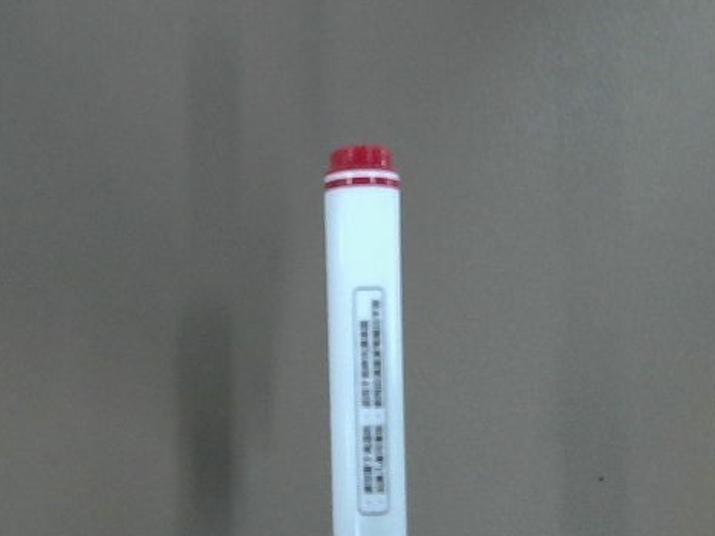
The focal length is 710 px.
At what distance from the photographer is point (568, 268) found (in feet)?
0.774

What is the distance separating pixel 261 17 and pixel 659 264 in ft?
0.501

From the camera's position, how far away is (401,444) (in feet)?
0.439

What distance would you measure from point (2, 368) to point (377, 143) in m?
0.137

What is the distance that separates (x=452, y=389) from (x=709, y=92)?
0.433 ft

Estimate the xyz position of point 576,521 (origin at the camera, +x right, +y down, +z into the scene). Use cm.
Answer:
(7.0, 8.1, 23.0)

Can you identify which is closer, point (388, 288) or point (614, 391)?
point (388, 288)

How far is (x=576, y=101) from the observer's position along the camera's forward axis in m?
0.240

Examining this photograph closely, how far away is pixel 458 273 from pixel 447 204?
0.074 feet

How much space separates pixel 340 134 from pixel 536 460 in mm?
122

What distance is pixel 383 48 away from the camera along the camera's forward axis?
234 mm

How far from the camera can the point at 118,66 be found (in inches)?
8.80

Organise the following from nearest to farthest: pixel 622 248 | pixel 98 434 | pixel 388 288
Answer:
pixel 388 288
pixel 98 434
pixel 622 248

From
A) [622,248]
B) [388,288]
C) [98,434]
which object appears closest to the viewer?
[388,288]

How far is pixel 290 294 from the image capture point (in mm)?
224

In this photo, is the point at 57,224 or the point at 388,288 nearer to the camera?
the point at 388,288

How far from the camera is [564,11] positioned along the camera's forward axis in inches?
9.53

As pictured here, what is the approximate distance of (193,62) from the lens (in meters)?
0.226

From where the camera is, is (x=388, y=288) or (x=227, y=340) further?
(x=227, y=340)

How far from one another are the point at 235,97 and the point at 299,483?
124mm

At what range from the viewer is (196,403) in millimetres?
219

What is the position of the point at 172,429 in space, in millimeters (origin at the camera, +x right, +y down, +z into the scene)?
(-58, 50, 217)

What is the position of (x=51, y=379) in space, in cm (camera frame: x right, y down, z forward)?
(-9.5, 3.4, 21.4)
